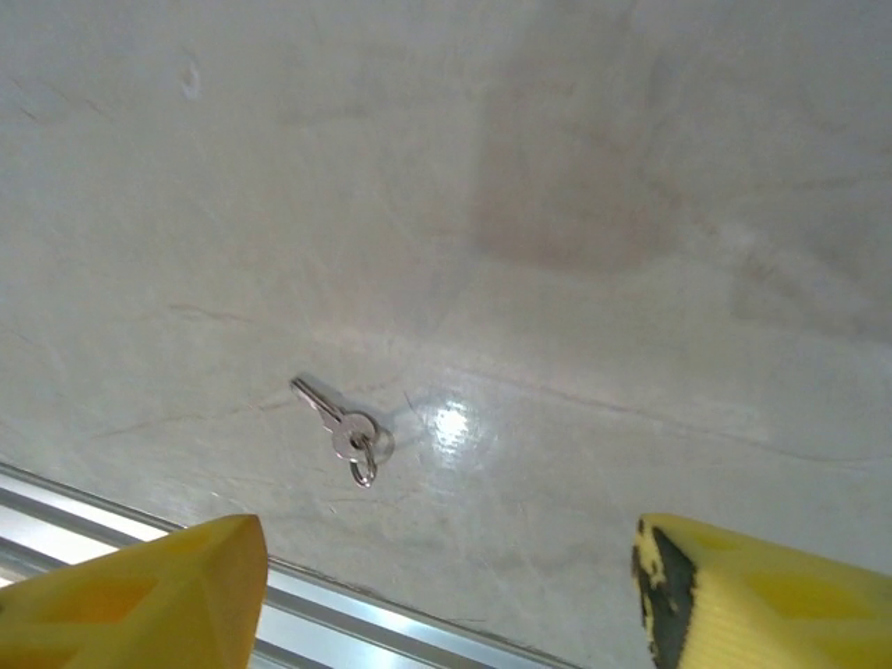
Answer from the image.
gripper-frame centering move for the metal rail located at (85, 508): Left: 0.153 metres; down: 0.095 metres
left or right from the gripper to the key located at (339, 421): Left
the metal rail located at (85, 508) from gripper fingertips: 0.209 metres
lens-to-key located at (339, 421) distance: 0.176 metres
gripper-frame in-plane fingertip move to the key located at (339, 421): Left: 0.034 metres; down: 0.030 metres
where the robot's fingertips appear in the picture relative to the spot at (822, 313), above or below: Below
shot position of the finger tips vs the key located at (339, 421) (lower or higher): Lower
